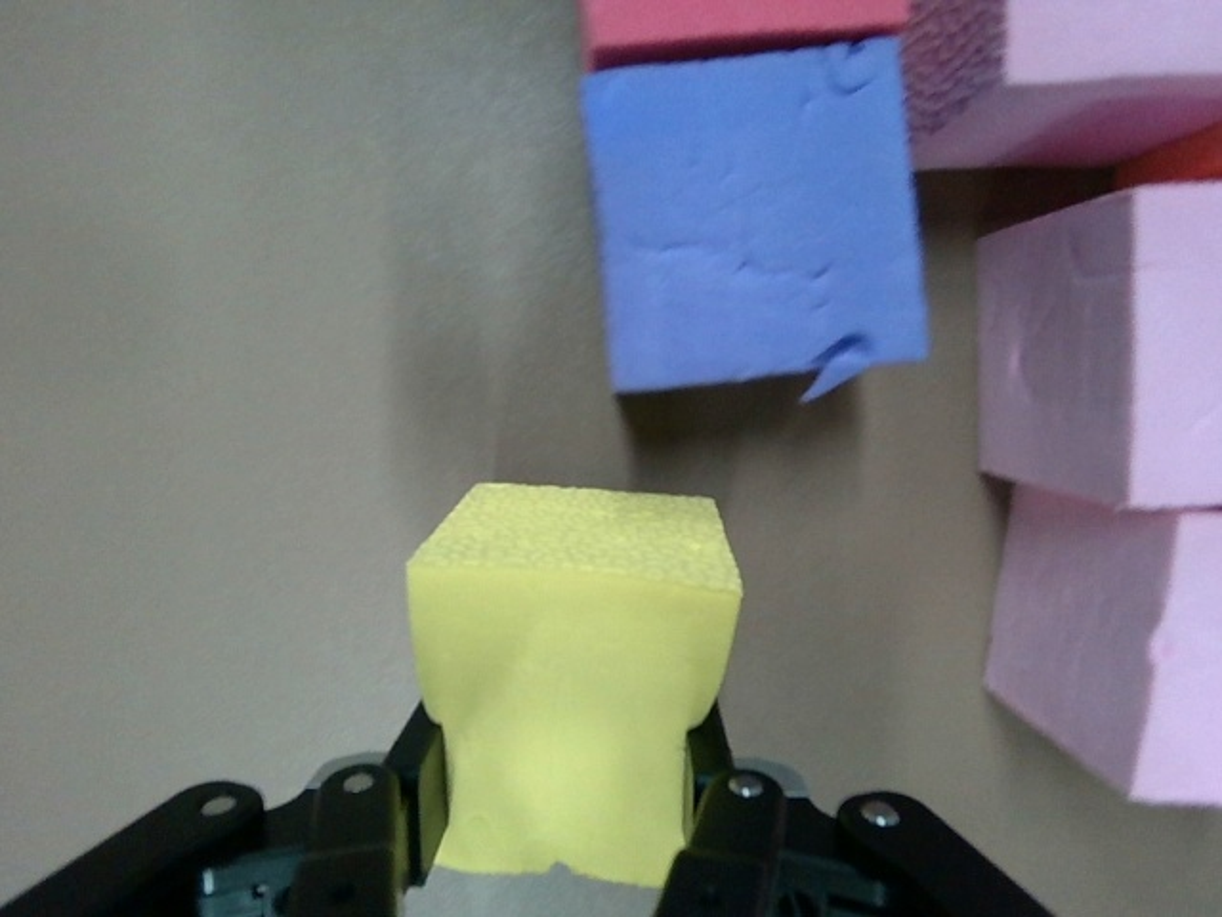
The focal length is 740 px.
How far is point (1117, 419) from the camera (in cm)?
14.8
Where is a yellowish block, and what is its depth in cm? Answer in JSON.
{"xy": [575, 612], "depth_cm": 12.8}
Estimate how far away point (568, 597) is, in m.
0.127
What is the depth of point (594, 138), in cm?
13.7
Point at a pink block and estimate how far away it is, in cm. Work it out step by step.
Position in the image: (1100, 291)
Opposite edges: (1099, 199), (1099, 501)
Size in the image = 501 - 199 = 302 px
Actual size ≈ 6.2 cm
Distance from the camera = focal length * actual size / size in the image = 740 * 6.2 / 302 = 15.2 cm
